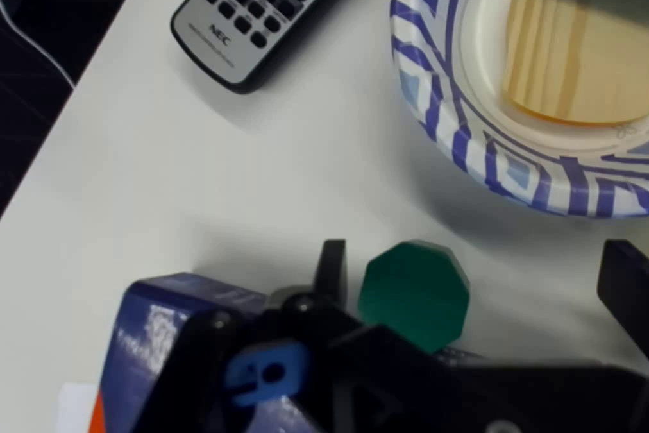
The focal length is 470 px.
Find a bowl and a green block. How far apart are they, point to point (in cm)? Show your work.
Bowl: at (572, 192), depth ≈ 16.1 cm
Green block: at (417, 296), depth ≈ 17.1 cm
Gap in the image plane ≈ 6.4 cm
Depth gap = 17.1 − 16.1 = 1.0 cm
Distance = √(gap in the image plane² + depth gap²) = √(6.4² + 1.0²) = 6.5 cm
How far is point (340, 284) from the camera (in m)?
0.133
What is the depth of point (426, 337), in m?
0.169
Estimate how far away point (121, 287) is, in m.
0.228
